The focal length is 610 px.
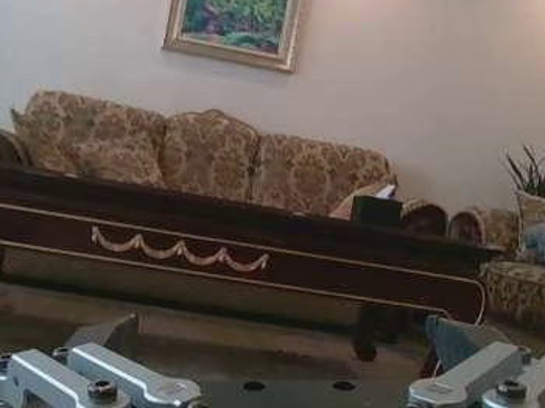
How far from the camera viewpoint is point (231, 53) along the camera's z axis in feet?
11.702

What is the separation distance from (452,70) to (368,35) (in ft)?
1.867

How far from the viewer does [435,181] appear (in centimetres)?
372.6

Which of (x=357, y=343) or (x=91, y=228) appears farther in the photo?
(x=357, y=343)

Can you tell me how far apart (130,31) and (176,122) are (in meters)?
0.660

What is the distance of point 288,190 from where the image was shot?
10.710ft

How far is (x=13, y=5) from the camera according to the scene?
339.7 centimetres

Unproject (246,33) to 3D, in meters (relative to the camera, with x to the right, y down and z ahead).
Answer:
(-0.155, -1.013, 3.581)

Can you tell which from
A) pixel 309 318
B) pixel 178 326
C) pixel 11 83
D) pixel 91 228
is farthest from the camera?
pixel 11 83

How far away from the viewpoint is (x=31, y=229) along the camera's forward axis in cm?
147.4

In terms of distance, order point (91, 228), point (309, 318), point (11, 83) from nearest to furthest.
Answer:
point (91, 228) < point (309, 318) < point (11, 83)

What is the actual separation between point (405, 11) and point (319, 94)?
750 millimetres

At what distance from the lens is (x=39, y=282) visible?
2569 millimetres

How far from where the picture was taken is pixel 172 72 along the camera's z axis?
11.567 ft

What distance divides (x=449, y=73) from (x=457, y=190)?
2.366 feet

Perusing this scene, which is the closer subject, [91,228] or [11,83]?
[91,228]

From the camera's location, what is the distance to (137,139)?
10.379ft

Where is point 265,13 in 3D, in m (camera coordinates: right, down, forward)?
(-0.044, -1.138, 3.592)

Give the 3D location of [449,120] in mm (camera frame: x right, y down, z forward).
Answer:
(1079, -513, 3748)

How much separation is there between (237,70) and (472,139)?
150.0 centimetres

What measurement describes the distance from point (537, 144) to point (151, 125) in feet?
7.794

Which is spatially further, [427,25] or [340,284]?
[427,25]

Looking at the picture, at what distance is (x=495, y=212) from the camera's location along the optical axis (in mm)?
2532
